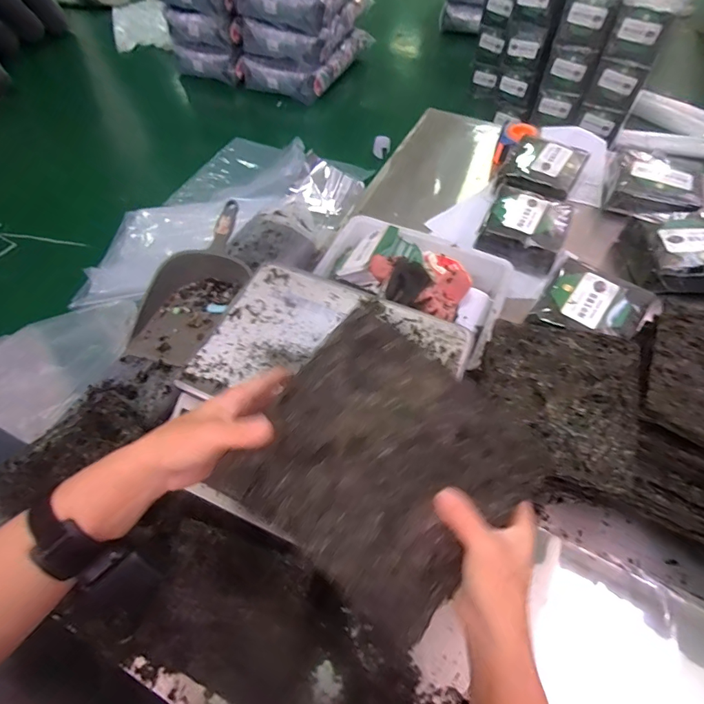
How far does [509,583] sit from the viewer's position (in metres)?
0.309

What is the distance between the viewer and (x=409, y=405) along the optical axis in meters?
0.321

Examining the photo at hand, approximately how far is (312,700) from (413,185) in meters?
1.119

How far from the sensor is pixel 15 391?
1.389 meters

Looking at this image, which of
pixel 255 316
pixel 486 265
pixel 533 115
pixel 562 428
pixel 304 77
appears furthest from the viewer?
pixel 304 77

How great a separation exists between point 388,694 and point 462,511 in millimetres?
438

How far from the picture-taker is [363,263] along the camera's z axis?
32.19 inches

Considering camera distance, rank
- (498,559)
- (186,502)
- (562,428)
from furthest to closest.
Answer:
(186,502) → (562,428) → (498,559)

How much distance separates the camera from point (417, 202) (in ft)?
3.621

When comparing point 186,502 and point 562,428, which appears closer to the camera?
point 562,428

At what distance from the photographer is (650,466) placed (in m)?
0.558

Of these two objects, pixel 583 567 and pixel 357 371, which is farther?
pixel 583 567

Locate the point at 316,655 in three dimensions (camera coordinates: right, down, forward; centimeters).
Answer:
(-5.0, 42.2, 58.3)

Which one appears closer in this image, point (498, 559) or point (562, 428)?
point (498, 559)

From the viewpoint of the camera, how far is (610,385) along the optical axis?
514 millimetres

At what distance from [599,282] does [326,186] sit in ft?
4.728

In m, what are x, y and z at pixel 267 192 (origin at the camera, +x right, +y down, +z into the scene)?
(-0.421, -0.792, 2.073)

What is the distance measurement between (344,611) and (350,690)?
95mm

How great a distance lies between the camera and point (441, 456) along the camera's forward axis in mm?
321

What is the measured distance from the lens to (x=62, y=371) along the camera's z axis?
4.745 ft

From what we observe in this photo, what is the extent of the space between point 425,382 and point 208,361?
31.4 cm

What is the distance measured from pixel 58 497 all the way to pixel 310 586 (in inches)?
13.72

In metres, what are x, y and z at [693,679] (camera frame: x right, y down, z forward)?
(0.475, 0.456, 0.582)
